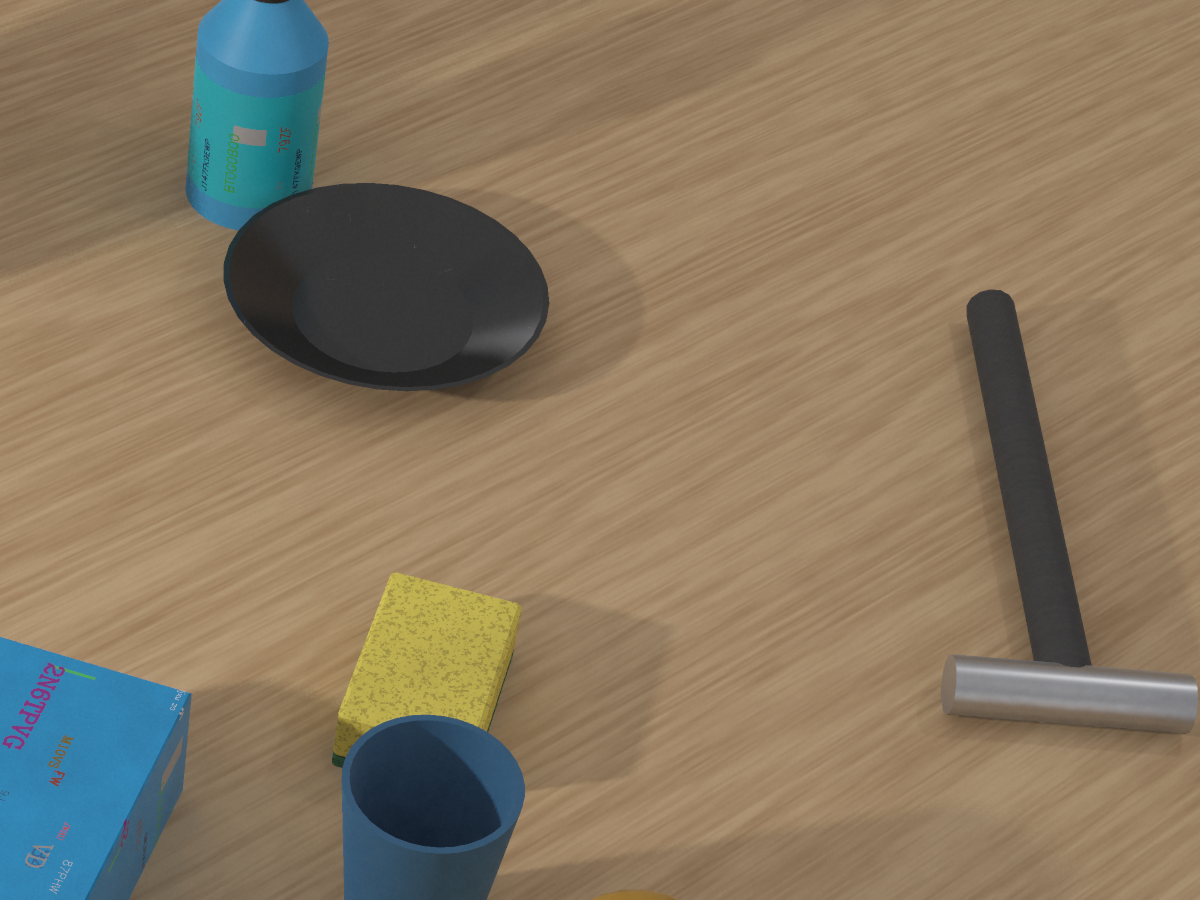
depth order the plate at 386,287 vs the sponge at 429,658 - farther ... the plate
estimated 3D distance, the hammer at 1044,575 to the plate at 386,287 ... 0.4 metres
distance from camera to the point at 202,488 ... 1.4 metres
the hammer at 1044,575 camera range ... 1.4 metres
